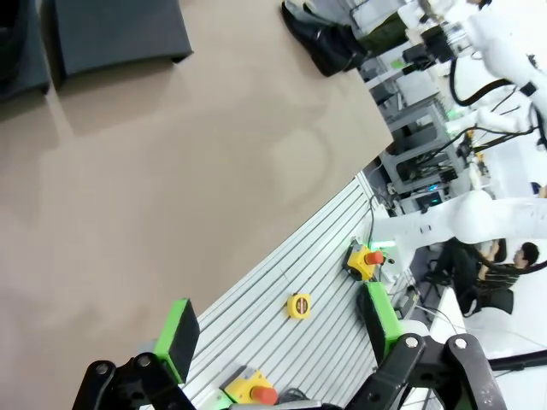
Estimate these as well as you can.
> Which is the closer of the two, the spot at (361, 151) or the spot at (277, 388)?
the spot at (277, 388)
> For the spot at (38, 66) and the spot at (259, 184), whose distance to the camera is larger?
the spot at (259, 184)
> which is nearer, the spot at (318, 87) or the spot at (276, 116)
the spot at (276, 116)
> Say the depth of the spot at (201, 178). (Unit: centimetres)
47.8cm
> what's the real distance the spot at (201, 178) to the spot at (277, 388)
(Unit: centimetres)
48.8cm
